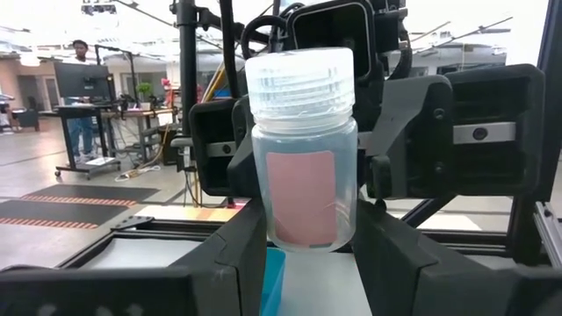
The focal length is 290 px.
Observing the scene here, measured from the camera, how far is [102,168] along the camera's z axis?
3.77 meters

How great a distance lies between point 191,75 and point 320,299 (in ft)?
2.30

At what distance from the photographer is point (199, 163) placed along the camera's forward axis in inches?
7.37

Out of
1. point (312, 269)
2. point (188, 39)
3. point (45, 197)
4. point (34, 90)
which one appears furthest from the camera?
point (34, 90)

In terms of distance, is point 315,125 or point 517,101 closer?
point 315,125

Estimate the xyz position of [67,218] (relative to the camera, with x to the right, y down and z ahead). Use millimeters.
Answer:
(-1972, 525, 2563)

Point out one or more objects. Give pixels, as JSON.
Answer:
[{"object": "clear medicine bottle", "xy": [303, 167]}]

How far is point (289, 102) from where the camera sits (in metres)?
0.08

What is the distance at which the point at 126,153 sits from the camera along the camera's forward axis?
4180 mm

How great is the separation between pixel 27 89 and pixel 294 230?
242.76 inches

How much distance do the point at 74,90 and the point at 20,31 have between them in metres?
1.66

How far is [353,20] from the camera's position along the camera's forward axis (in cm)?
16.4

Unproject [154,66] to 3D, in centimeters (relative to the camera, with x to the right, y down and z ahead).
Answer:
(-207.4, -152.3, 455.9)

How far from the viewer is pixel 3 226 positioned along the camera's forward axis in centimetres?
242.9

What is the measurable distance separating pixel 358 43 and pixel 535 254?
0.48m

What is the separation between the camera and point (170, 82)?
180.63 inches

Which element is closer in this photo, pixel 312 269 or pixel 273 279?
pixel 273 279

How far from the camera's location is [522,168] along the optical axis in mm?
138
